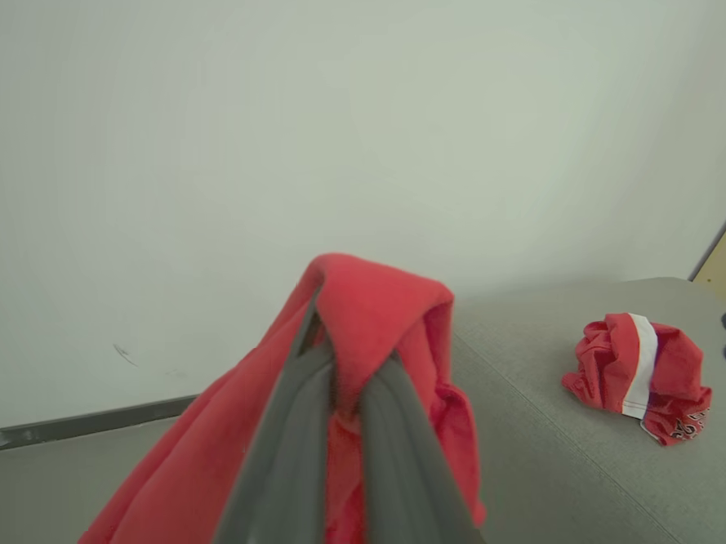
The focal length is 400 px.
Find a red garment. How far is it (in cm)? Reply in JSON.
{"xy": [638, 377], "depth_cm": 51.0}
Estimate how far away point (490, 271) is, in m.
1.070
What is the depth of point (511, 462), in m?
0.571
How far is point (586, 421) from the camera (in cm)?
53.8
